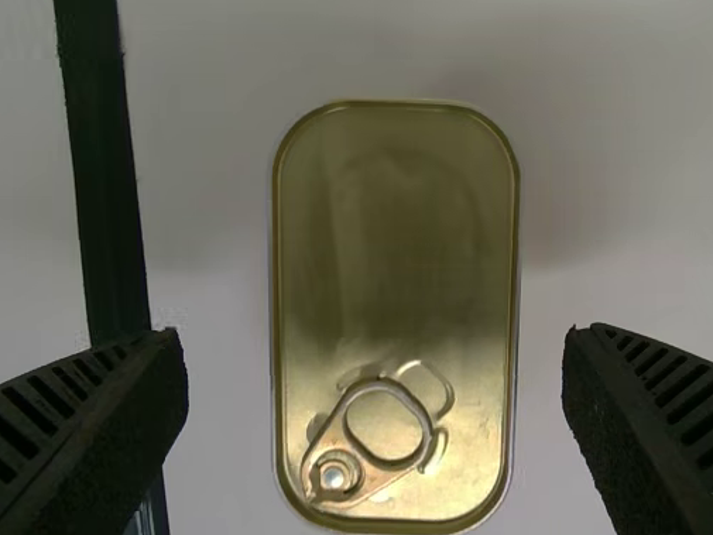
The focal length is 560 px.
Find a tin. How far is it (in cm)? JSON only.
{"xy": [394, 251], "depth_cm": 12.3}
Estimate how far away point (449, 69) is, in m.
0.164
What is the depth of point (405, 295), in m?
0.124
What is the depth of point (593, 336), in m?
0.109
